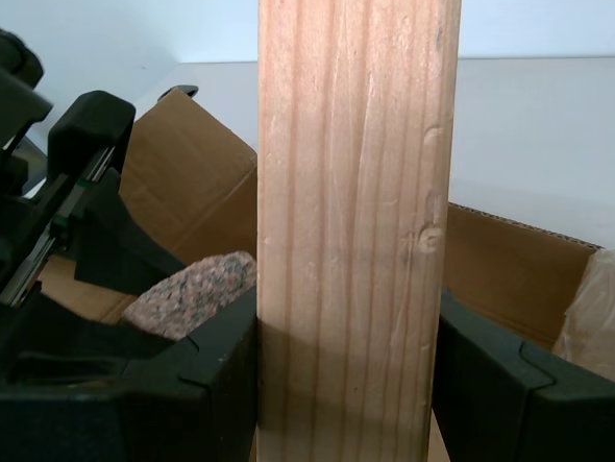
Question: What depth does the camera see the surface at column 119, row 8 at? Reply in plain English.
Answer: The distance between the lens and the surface at column 119, row 8 is 77.3 centimeters.

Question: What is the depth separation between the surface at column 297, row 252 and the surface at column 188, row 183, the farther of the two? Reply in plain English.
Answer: Compared with the surface at column 297, row 252, the surface at column 188, row 183 is farther from the lens by 21.0 centimeters.

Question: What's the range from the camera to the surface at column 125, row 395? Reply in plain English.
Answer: The surface at column 125, row 395 appears at a camera distance of 3.7 centimeters.

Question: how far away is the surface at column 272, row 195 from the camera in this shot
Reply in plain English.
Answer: The camera is separated from the surface at column 272, row 195 by 7.9 centimeters.

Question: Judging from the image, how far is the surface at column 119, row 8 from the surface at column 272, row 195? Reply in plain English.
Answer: Going straight from the surface at column 119, row 8 to the surface at column 272, row 195 covers 88.7 centimeters.

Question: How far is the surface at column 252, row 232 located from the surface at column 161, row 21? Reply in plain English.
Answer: Straight-line distance, the surface at column 252, row 232 to the surface at column 161, row 21: 61.4 centimeters.

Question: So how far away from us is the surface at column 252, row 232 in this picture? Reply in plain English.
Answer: The camera is separated from the surface at column 252, row 232 by 33.7 centimeters.

